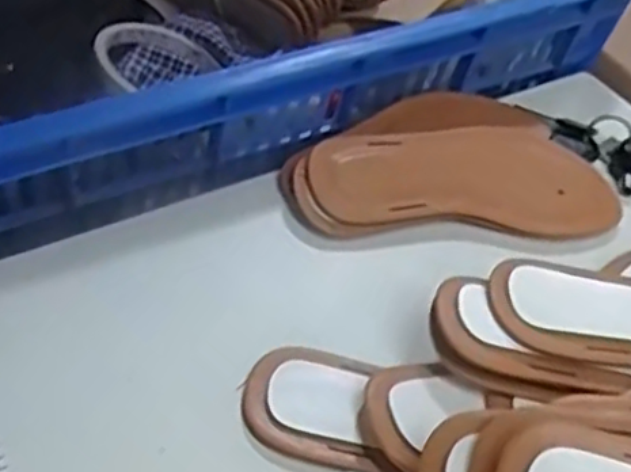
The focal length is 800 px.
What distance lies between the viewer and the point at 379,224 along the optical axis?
0.46 metres

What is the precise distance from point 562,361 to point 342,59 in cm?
21.5

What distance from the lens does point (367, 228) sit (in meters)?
0.46

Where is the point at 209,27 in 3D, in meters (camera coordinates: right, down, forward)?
(-0.072, -0.140, 0.529)

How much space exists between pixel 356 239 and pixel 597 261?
0.14 m

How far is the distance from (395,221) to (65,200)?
19.2 centimetres

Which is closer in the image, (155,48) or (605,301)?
(605,301)

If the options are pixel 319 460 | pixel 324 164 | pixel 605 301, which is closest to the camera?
pixel 319 460

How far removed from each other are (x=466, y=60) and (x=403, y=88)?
0.146ft

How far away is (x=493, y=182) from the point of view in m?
0.49

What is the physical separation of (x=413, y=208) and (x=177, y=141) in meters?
0.14

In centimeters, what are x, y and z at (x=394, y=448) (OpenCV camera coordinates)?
(3.4, 9.4, 36.1)

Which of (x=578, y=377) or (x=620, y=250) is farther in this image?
(x=620, y=250)

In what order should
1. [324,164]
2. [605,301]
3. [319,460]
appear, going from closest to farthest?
[319,460], [605,301], [324,164]

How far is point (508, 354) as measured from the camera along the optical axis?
383 mm

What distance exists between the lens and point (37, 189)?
16.89 inches

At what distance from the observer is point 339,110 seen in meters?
0.53

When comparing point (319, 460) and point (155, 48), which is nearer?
point (319, 460)

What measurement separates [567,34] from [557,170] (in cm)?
13.6

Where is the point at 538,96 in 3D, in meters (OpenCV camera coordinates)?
(0.152, -0.097, 0.576)

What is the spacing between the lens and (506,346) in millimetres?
383

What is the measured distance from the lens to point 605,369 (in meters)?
0.39

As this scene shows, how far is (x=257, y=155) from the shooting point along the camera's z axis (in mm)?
516
